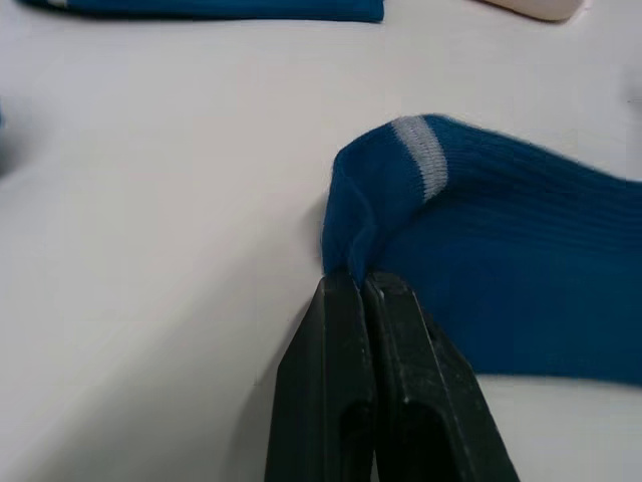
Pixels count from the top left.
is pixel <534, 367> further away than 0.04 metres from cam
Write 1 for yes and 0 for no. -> 1
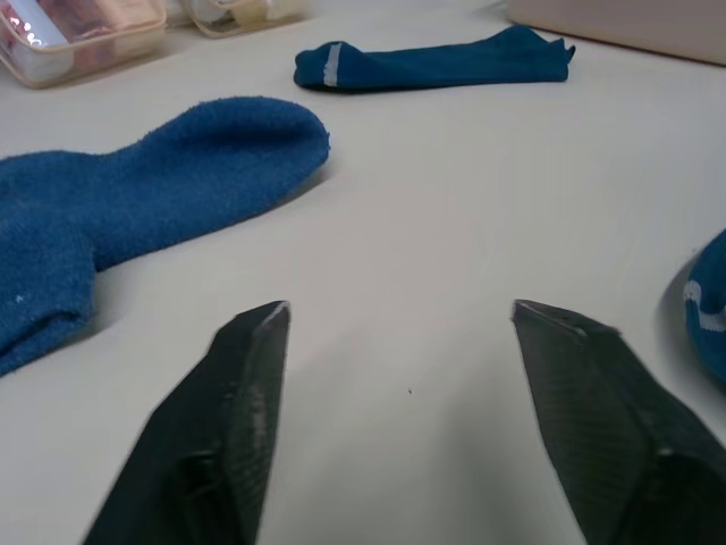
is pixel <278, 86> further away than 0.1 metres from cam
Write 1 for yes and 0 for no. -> 1
